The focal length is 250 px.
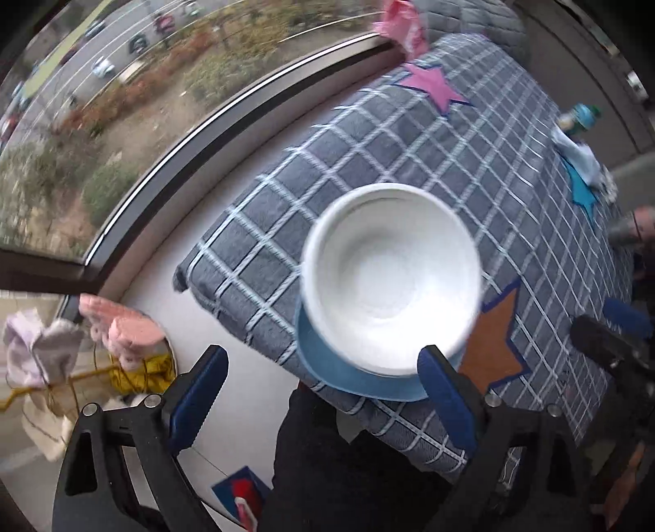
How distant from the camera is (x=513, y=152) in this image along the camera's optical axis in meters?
0.24

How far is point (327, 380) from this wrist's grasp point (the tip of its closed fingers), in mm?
57

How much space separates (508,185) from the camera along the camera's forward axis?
0.764 feet

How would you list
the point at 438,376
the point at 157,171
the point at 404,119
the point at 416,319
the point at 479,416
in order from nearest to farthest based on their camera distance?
the point at 479,416 < the point at 438,376 < the point at 416,319 < the point at 404,119 < the point at 157,171

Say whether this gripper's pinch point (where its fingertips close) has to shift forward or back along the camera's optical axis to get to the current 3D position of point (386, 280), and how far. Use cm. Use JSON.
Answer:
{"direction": "forward", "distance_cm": 5.3}

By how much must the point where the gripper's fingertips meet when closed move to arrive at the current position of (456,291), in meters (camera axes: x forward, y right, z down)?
(0.037, 0.099, -0.026)

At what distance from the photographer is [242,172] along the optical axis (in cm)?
77.5

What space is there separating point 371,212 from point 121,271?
2.761 ft

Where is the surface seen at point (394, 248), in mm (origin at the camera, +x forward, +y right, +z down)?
(183, 54, -23)

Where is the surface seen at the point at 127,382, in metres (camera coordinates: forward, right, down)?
(0.574, -0.615, 0.327)

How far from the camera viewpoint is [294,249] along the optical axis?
0.21 m

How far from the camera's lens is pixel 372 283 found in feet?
0.60

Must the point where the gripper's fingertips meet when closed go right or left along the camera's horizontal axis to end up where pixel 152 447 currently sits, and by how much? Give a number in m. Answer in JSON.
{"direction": "left", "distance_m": 0.045}

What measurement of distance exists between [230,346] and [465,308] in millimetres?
720

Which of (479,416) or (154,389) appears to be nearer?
(479,416)

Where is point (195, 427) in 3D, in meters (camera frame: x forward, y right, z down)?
(0.069, -0.044, 0.051)

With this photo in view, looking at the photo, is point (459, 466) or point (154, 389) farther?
point (154, 389)

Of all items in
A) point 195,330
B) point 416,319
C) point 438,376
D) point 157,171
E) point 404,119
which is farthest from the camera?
point 195,330

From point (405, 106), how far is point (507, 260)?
20.5 cm

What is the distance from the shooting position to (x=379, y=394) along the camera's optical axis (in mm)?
176

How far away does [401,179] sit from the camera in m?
0.22

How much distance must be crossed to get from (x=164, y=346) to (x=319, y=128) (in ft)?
2.47

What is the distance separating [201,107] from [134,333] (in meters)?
0.95

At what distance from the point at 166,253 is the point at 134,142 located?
733 mm

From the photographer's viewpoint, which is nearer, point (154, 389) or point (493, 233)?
point (493, 233)

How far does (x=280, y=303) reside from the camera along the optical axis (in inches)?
7.98

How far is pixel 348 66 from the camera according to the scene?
26.93 inches
